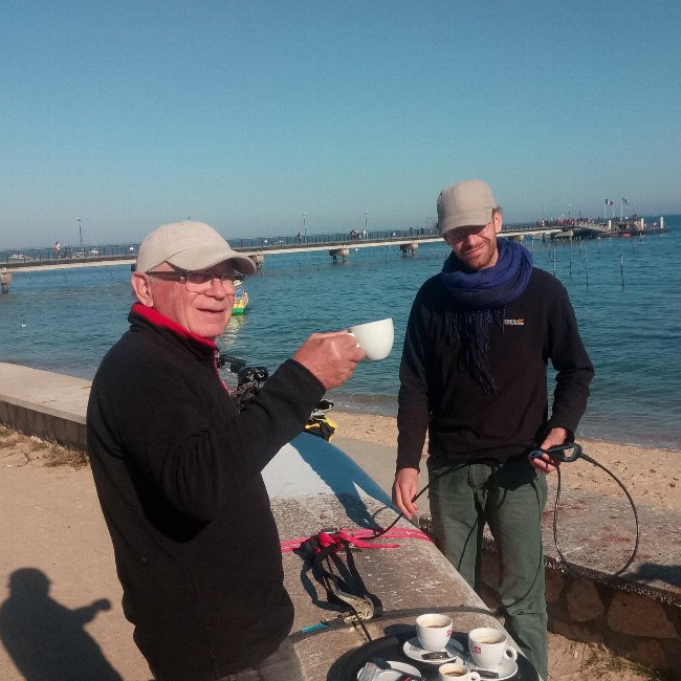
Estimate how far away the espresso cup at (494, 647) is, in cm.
240.4
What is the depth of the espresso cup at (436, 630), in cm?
245.1
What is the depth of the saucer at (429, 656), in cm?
245.1
